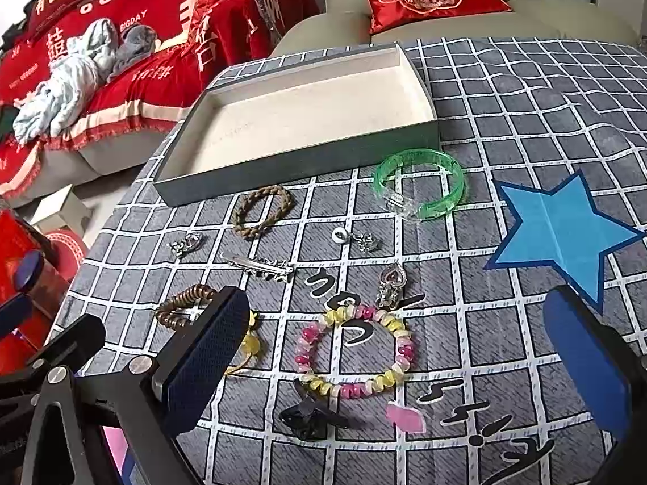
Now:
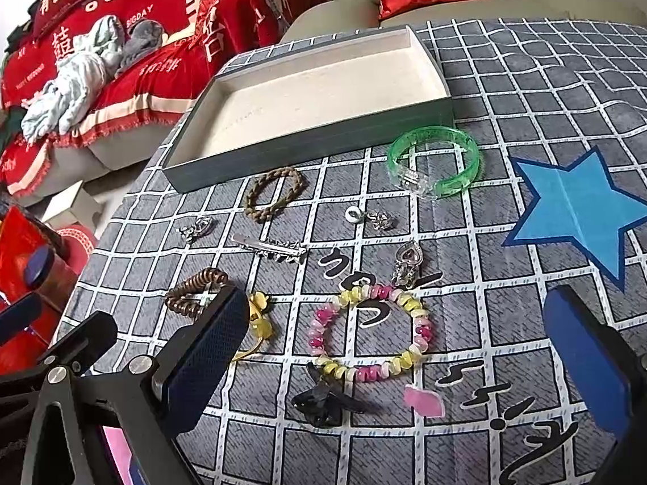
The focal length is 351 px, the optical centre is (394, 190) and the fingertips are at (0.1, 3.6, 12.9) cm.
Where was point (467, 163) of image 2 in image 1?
[451, 186]
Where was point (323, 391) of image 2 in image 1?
[309, 406]
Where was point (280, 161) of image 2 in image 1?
[269, 179]
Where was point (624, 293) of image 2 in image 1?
[602, 316]
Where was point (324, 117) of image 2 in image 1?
[313, 136]
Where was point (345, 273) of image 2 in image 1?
[330, 293]
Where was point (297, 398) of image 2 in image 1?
[285, 413]
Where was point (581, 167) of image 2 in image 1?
[564, 191]
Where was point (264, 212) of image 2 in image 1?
[253, 230]
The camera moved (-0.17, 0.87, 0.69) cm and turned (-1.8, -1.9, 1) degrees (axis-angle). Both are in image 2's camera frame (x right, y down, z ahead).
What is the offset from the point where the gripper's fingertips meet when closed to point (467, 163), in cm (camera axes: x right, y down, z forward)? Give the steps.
Same point in image 1: (451, 186)
Lens distortion: small
Without the rotation = (451, 186) rotated by (1.8, 1.9, -1) degrees = (463, 174)
Parallax in y = 174 - 163 = 11 px
Pixels from centre = 174 - 190 = -16 px
Depth = (focal length * move down - pixels from centre * move ahead) / parallax = (351 * 0.87 - (-16) * 0.69) / 11 = (305.37 - (-11.04)) / 11 = 316.41 / 11 = 28.8 cm
Right of the camera = (x - centre x) * depth / focal length = (467 - 394) * 28.8 / 351 = 6.0 cm
Down from the camera = (y - centre y) * depth / focal length = (163 - 190) * 28.8 / 351 = -2.2 cm
Offset = (right, down, depth) - fingertips = (6.0, -2.2, 28.8) - (0.1, 3.6, 12.9) = (5.9, -5.8, 15.9) cm
Would the fingertips close on that exact spot? no
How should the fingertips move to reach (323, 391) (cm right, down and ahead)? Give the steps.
Same point in image 1: (309, 406)
Lens distortion: too large to triangulate
Estimated depth: about 15.7 cm
Right of the camera: about -3.7 cm
Down from the camera: about 10.4 cm
Offset = (right, down, depth) - fingertips = (-3.7, 10.4, 15.7) - (0.1, 3.6, 12.9) = (-3.8, 6.8, 2.8) cm
Would the fingertips close on that exact spot? no
